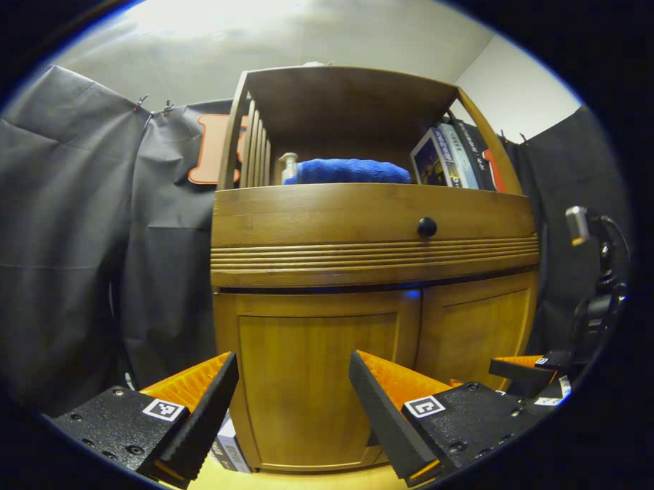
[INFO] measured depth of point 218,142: 68 centimetres
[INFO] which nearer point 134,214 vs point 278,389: point 278,389
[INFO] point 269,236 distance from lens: 28 centimetres
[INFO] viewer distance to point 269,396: 25 centimetres
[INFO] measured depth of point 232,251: 27 centimetres
